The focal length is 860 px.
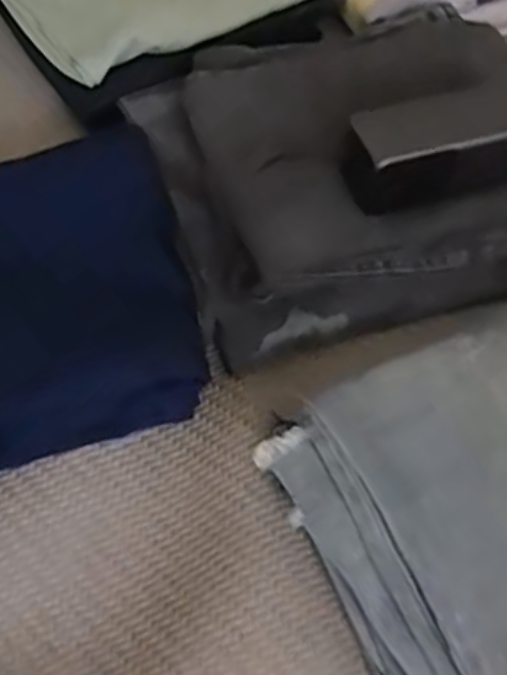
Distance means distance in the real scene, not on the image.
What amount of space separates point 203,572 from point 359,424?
12.0cm

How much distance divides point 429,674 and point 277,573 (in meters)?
0.090

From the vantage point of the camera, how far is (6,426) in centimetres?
50.7

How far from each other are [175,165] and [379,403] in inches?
8.76

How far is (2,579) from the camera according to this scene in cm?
49.1

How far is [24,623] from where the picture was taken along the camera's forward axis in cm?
48.2

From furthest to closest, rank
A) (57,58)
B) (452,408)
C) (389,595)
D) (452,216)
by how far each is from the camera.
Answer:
(57,58)
(452,216)
(452,408)
(389,595)

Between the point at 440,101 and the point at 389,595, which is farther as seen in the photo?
the point at 440,101

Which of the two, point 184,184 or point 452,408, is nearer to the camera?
point 452,408

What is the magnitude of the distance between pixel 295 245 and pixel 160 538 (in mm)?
194

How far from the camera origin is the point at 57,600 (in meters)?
0.489

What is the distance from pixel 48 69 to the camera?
661 millimetres

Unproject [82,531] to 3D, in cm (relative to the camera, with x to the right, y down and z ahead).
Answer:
(-9.9, 11.0, 50.6)

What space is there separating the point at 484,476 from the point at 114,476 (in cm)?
21.1

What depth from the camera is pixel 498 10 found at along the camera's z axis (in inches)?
29.61

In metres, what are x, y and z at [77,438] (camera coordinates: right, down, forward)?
(-0.105, 0.060, 0.518)

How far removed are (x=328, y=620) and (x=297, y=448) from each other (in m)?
0.090

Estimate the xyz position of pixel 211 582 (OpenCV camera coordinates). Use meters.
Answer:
(-0.024, 0.133, 0.492)

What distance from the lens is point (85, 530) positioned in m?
0.506

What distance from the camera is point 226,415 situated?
543 mm

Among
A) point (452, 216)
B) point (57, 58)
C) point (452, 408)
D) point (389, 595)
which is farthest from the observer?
point (57, 58)

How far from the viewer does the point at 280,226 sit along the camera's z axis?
0.548 metres

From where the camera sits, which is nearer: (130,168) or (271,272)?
(271,272)
